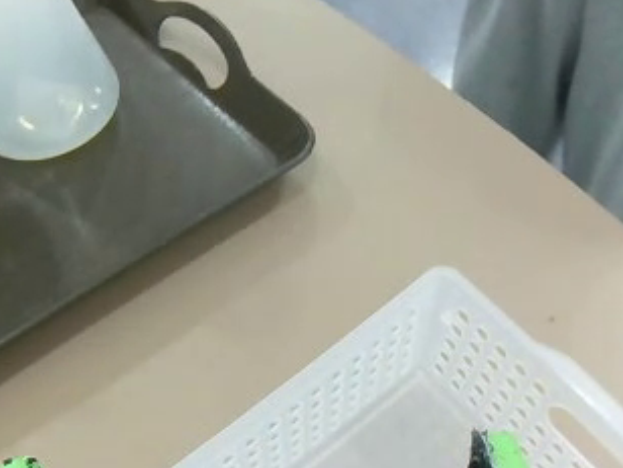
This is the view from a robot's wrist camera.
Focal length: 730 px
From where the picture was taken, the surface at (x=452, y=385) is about 36 cm away.
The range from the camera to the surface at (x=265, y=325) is 39 cm.
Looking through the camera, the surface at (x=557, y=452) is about 31 cm away.
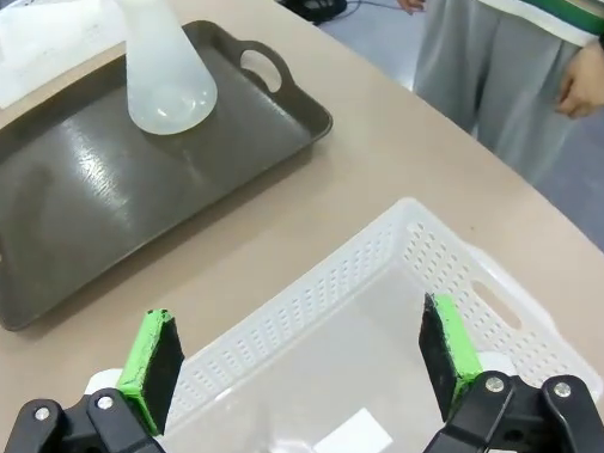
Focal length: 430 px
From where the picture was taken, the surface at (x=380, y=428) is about 30 cm away.
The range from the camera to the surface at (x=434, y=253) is 33 cm.
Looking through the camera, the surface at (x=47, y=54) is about 50 cm away.
